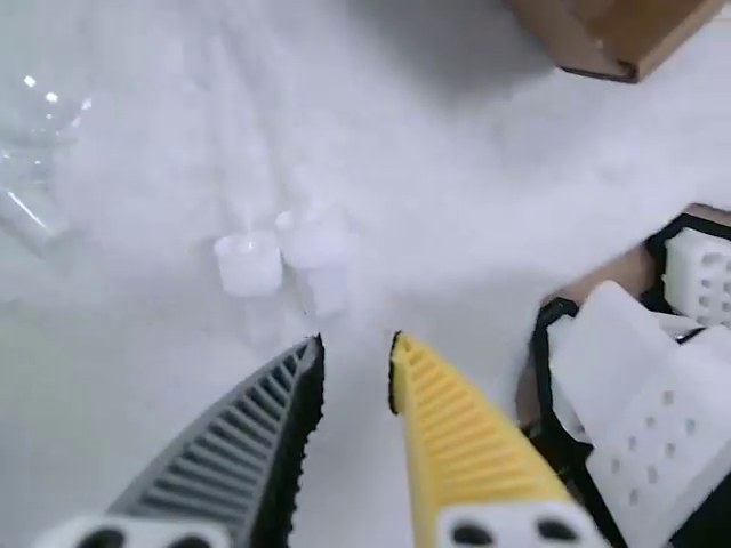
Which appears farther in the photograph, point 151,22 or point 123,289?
point 123,289

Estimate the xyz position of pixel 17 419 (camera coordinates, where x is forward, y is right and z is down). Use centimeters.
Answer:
(23.0, -15.6, 6.5)

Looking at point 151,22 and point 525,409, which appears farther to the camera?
point 525,409

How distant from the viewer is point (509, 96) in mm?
185

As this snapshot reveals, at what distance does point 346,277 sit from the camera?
0.210 metres

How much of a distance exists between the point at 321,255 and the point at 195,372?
0.078m

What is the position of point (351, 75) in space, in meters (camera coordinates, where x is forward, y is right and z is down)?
(0.181, -0.006, -0.070)

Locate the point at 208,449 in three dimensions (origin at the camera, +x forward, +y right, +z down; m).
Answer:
(0.091, -0.028, 0.031)

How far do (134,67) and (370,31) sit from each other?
82 mm

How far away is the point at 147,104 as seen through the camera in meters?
0.181

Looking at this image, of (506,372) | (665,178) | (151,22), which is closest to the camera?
(151,22)

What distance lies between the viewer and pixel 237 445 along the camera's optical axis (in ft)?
0.304

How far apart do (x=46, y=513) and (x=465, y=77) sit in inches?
10.90

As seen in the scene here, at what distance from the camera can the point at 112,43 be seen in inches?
6.84

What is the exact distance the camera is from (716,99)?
18.8cm

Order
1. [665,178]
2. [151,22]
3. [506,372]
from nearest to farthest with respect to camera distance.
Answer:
[151,22] → [665,178] → [506,372]

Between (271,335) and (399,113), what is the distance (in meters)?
0.104

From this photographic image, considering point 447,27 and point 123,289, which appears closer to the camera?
point 447,27

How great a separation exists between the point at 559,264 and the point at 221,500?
0.169m

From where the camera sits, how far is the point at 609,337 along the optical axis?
0.562 feet

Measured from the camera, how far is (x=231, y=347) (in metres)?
0.220

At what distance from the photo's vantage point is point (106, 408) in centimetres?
23.0

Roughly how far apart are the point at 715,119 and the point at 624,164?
0.118 ft
